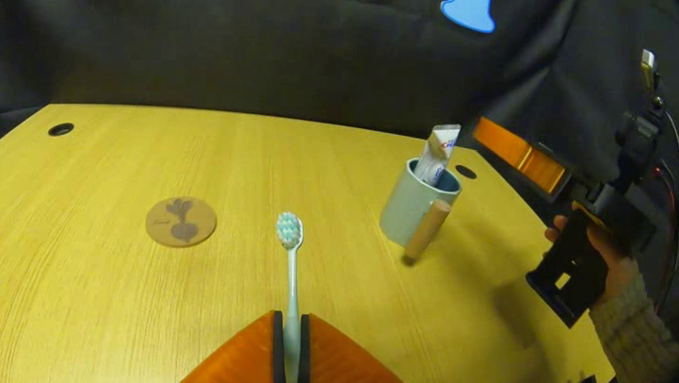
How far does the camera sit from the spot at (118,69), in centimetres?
42.0 cm

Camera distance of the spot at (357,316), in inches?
10.5 in

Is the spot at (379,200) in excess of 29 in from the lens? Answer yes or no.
No

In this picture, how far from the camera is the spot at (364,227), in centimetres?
38.7 cm

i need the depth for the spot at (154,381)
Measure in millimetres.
155 mm

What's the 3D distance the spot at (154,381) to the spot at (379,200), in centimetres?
38.4 cm

